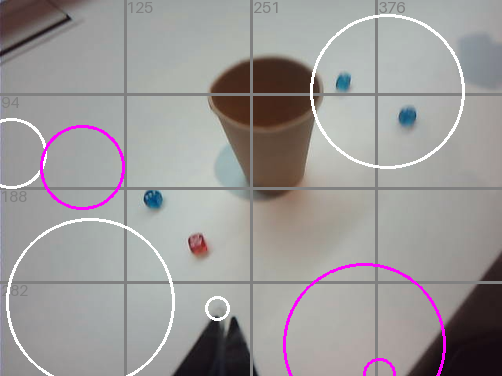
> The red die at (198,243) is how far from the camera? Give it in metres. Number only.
0.268
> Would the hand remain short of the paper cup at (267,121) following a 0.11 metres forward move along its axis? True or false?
True
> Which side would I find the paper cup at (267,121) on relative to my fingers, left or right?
right
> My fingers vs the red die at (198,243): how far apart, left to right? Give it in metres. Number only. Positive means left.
0.037
